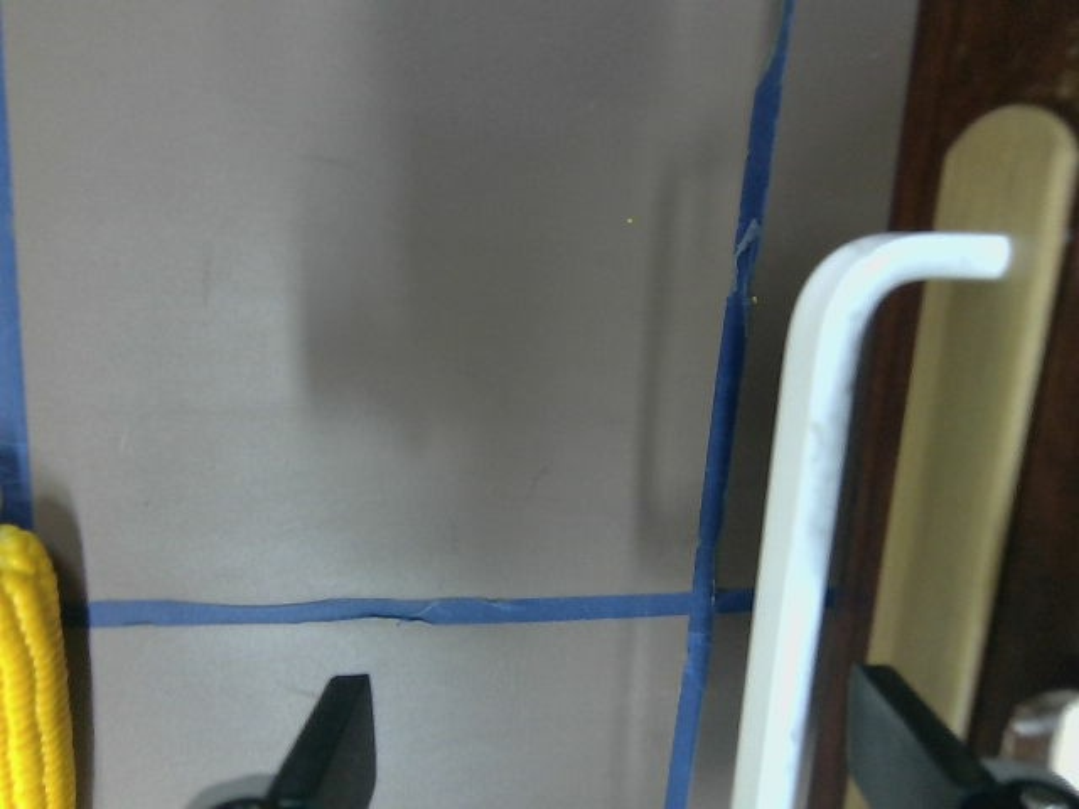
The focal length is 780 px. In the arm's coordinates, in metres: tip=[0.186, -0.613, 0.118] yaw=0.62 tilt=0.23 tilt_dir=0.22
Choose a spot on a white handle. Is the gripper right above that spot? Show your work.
White handle: pixel (811, 506)
Spot straight below the gripper: (506, 496)
Gap right in the picture ≈ 0.033 m
Gap up in the picture ≈ 0.043 m
Picture right, in the arm's axes = (cos(yaw), sin(yaw)) = (cos(0.62), sin(0.62)) = (0.814, 0.581)
Picture up, in the arm's axes = (-sin(yaw), cos(yaw)) = (-0.581, 0.814)
Move = gap right × picture right + gap up × picture up = 0.033 × (0.814, 0.581) + 0.043 × (-0.581, 0.814) = (0.002, 0.054) m
Target = tip + move = (0.186, -0.613) + (0.002, 0.054) = (0.188, -0.559) m
Distance to move = √(0.002² + 0.054²) = 0.054 m
Lined up (within 0.02 m)? 0.054 ≥ 0.02, so no
